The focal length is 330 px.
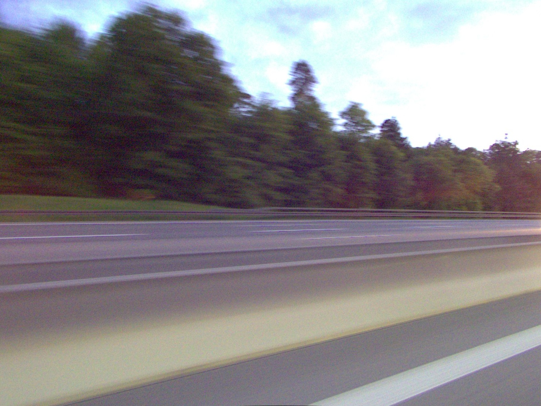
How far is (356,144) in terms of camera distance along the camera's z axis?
51477mm

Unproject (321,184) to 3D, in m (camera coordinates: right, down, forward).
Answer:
(6.97, -2.40, 44.80)

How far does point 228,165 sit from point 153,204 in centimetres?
922

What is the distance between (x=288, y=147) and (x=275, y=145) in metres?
3.68

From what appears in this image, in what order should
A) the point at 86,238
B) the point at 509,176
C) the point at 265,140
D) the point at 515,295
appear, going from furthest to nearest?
1. the point at 509,176
2. the point at 265,140
3. the point at 86,238
4. the point at 515,295

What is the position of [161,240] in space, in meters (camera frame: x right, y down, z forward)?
(-4.19, 1.37, 13.01)

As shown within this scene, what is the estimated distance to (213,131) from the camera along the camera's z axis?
36895 millimetres

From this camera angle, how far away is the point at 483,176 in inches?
2758

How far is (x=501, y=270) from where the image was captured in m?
5.58

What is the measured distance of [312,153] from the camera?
1791 inches

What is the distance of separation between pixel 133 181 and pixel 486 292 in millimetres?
32518

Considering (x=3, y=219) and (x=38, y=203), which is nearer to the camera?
(x=3, y=219)

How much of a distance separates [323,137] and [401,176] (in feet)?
54.9

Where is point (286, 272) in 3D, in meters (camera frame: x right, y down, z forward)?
(0.17, 0.72, 3.57)

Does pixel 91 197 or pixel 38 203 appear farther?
pixel 91 197

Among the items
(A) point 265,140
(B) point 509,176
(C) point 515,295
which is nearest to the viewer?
(C) point 515,295

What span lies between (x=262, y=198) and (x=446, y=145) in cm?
5583

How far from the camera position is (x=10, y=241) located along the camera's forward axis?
39.0ft

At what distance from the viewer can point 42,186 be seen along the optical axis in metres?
32.0

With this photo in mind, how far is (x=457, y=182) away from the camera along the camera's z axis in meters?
59.4

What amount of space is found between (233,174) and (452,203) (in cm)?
4655

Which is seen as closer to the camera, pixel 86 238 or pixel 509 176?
pixel 86 238

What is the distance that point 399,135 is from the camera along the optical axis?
70093 mm
